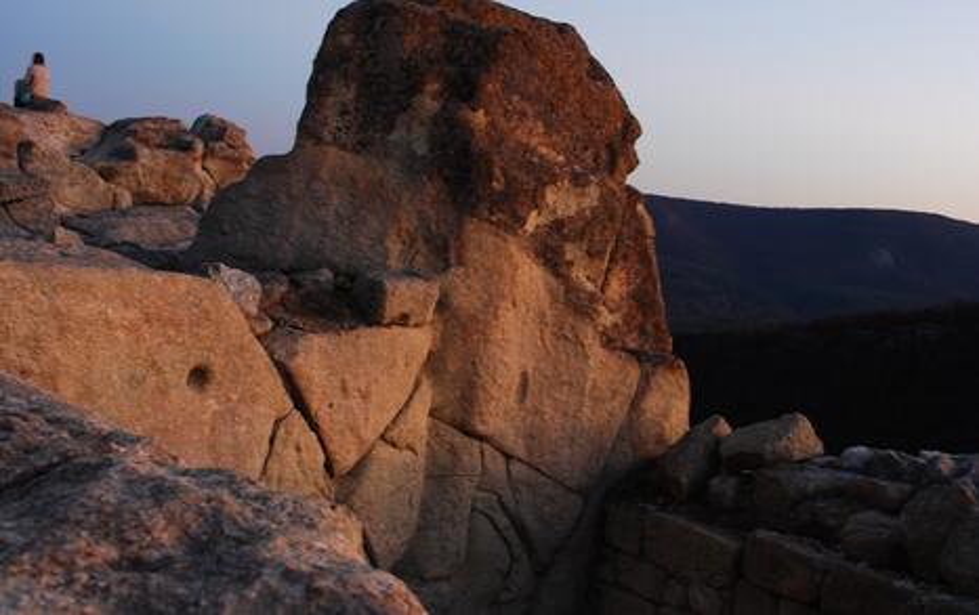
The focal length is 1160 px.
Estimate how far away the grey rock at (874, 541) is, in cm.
508.4
